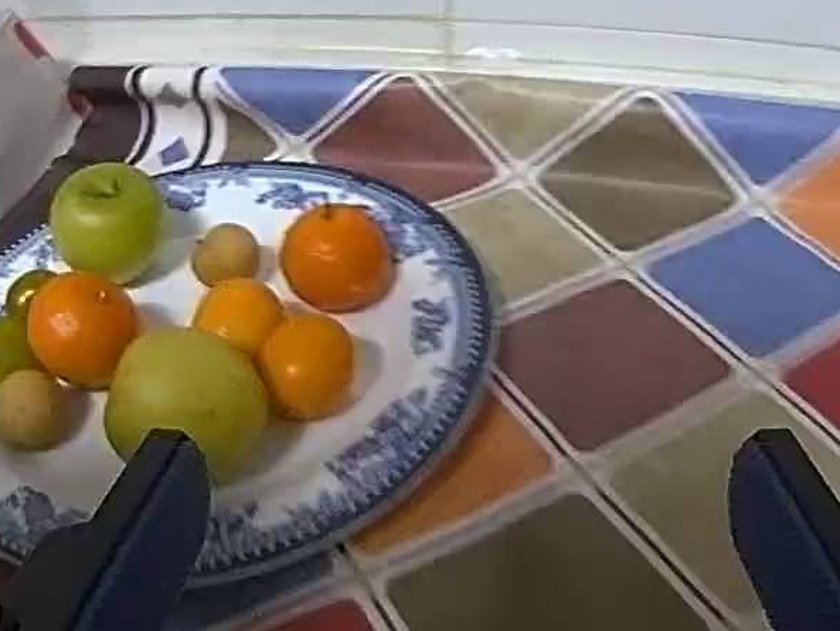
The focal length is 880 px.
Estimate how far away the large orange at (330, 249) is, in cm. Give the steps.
Physical size ≈ 4.0 cm
Edge pixels: (314, 207), (355, 309)
Apparent size = sqrt((355 - 314)^2 + (309 - 207)^2) = 110 px
Distance from the camera = focal length * physical size / apparent size = 880 * 4.0 / 110 = 32.0 cm
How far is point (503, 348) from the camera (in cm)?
31.1
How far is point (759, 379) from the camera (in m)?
0.292
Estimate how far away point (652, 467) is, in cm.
26.2
